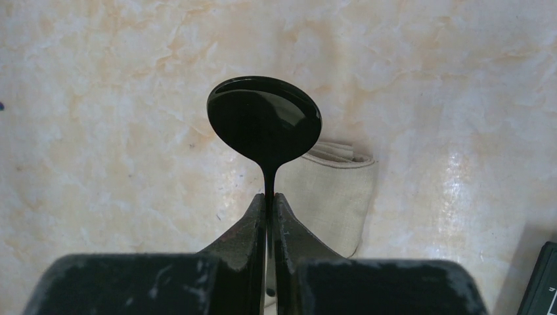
Which one is farther, camera-wise: the black spoon near x=265, y=121 or the spot at pixel x=497, y=249? Return JSON. Answer: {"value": "spot at pixel x=497, y=249"}
How far is the spot at pixel x=328, y=96 from where the picture was taken? I need it in cm. Return JSON. Answer: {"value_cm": 25.6}
What distance is there between the black spoon near x=265, y=121 and the spot at pixel x=183, y=172? I need it in cm. Return JSON. Answer: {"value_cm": 22.5}
What's the camera depth reading for the spot at pixel x=121, y=81? I need it in cm. Return JSON. Answer: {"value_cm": 33.2}
I wonder if the spot at pixel x=73, y=105 is further away from the camera than the spot at pixel x=62, y=280. Return JSON. Answer: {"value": true}
